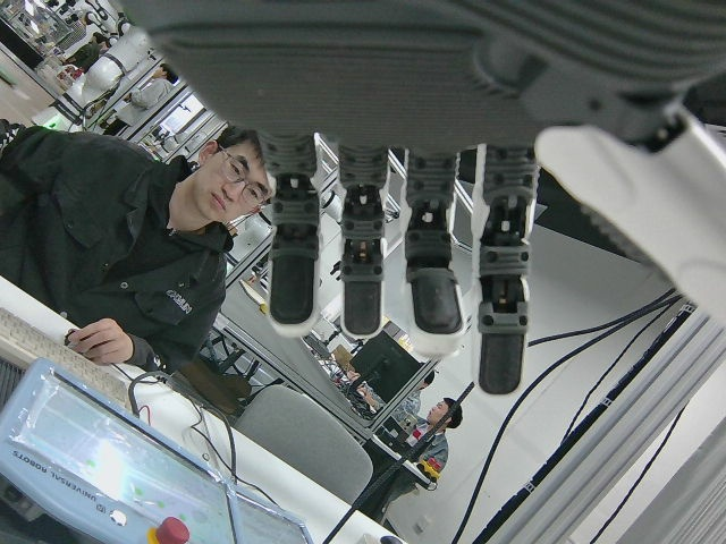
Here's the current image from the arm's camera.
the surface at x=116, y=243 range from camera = 111.8 cm
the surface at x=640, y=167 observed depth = 7.7 cm
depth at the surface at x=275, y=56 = 7.7 cm
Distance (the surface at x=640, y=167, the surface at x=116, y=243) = 118.8 cm
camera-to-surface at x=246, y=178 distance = 108.4 cm
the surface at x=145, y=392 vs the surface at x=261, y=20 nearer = the surface at x=261, y=20
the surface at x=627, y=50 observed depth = 6.5 cm
